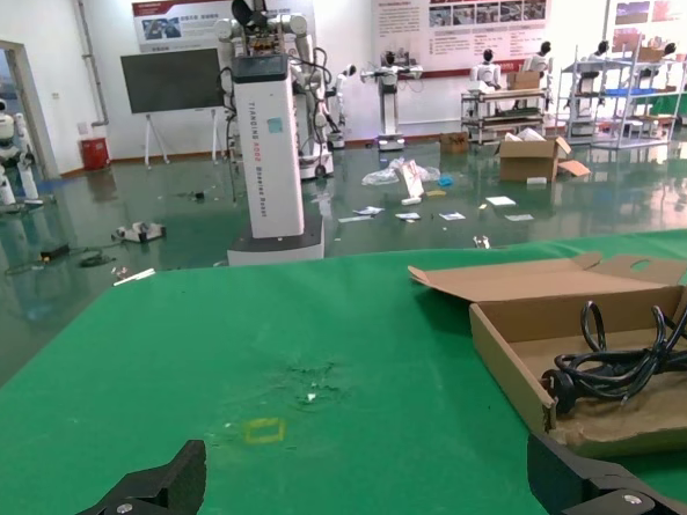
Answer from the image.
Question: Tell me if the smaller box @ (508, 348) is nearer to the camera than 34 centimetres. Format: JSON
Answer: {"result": false}

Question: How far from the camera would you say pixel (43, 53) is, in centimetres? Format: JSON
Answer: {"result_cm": 552.5}

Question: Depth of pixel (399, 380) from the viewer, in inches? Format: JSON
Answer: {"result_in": 19.4}

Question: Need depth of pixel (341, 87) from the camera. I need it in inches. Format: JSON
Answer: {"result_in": 240.5}

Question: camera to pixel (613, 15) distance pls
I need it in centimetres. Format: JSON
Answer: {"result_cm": 566.9}

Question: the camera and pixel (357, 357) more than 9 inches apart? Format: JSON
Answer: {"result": true}

